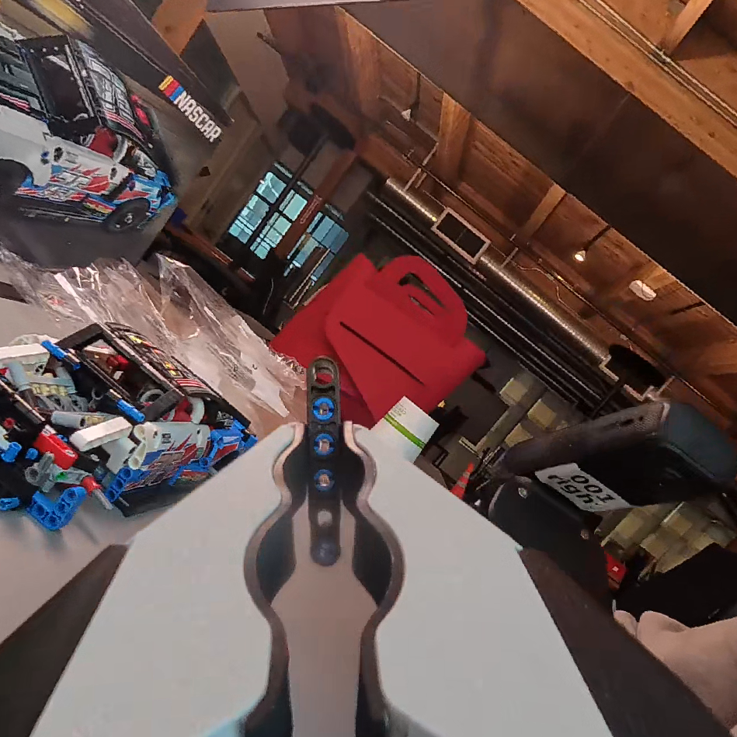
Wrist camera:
How far does the part-built lego car located at (x=66, y=429) sit from the red bag located at (x=389, y=341)? Measure in cm. Digits only. 85.4
Which has the lower depth value, the thin black lego beam located at (x=324, y=389) or the part-built lego car located at (x=66, y=429)? thin black lego beam
Distance from pixel (x=258, y=5) to the thin black lego beam located at (x=324, y=389)? Measure in cm. Digits only. 63.0
What's nearer the camera in this picture, pixel (x=258, y=5) or the red bag located at (x=389, y=341)? pixel (x=258, y=5)
Estimate, in the real 3D scene, the distance from pixel (x=494, y=112) to pixel (x=646, y=660). Measure in cm. Digits only. 441.8
Along the viewing direction, how far away is pixel (x=333, y=310)? Measure in cm. Digits only. 114.2
How far into the scene is pixel (x=646, y=660), counting from the camera? Measure in cm. Digits only. 7.5
closest to cam between pixel (x=494, y=112) and pixel (x=268, y=484)? pixel (x=268, y=484)
